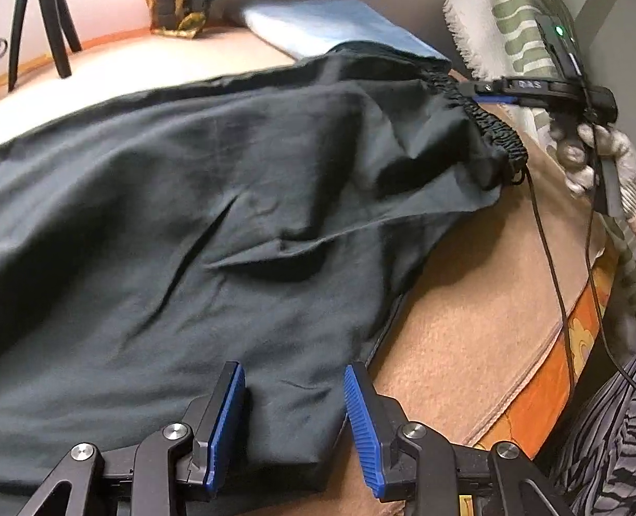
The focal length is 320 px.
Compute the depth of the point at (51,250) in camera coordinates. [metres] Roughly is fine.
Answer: Depth: 0.10m.
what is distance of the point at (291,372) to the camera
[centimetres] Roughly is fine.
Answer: The depth is 12cm.
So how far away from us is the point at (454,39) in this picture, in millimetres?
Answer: Its depth is about 503mm.
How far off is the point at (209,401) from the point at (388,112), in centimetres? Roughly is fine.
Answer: Roughly 22cm in a straight line.
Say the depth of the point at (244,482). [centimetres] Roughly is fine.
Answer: Approximately 9cm.
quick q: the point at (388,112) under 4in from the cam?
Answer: no
